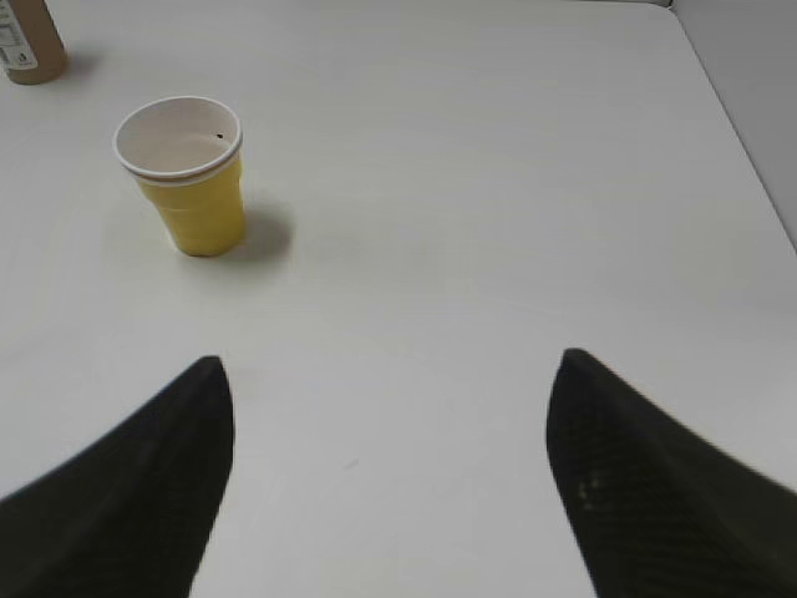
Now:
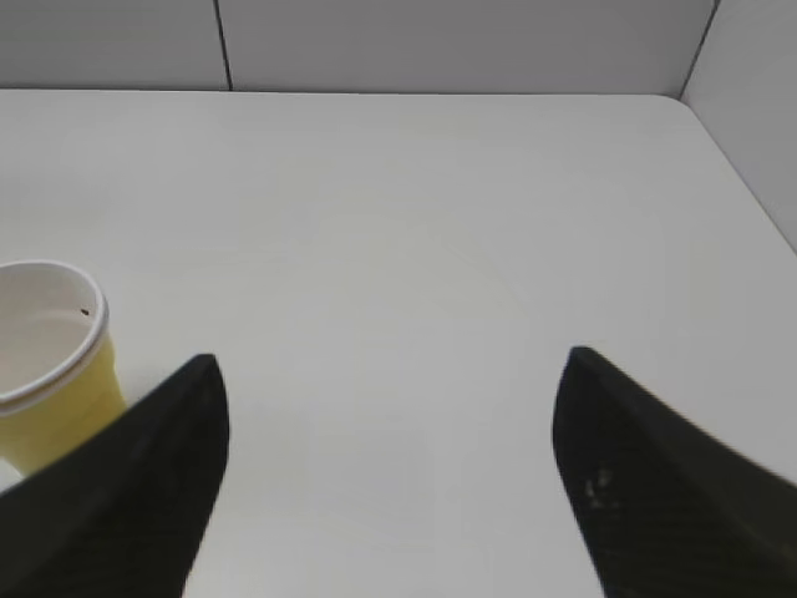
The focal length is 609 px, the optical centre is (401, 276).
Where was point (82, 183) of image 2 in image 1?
[185, 61]
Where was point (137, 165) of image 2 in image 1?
[225, 48]
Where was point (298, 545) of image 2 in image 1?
[357, 294]
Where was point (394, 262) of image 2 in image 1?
[424, 128]
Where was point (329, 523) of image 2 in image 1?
[377, 284]
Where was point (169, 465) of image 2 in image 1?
on the gripper
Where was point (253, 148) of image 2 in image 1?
[314, 39]
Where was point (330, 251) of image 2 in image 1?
[376, 118]
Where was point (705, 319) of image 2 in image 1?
[653, 175]
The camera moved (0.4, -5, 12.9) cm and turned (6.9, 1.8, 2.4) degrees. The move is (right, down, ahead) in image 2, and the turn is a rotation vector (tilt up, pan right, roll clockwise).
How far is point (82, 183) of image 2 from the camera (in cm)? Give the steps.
Same point in image 1: (185, 61)
Lens distortion: small
Corrected for the turn = (185, 61) rotated by (-6.9, -1.8, -2.4) degrees = (164, 148)
Shift in x = 164 - 82 = 82 px
Pixels from centre = 164 - 401 = -237 px
Depth = (focal length · move right - pixels from centre · move ahead) / shift = (609 · 0.4 - (-237) · 12.9) / 82 = (243.6 - (-3057.3)) / 82 = 3300.9 / 82 = 40.3 cm
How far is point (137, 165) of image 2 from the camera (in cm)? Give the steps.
Same point in image 1: (225, 48)
Lens distortion: small
Corrected for the turn = (225, 48) rotated by (-6.9, -1.8, -2.4) degrees = (203, 134)
Shift in x = 203 - 137 = 66 px
Pixels from centre = 203 - 401 = -198 px
Depth = (focal length · move right - pixels from centre · move ahead) / shift = (609 · 0.4 - (-198) · 12.9) / 66 = (243.6 - (-2554.2)) / 66 = 2797.8 / 66 = 42.4 cm
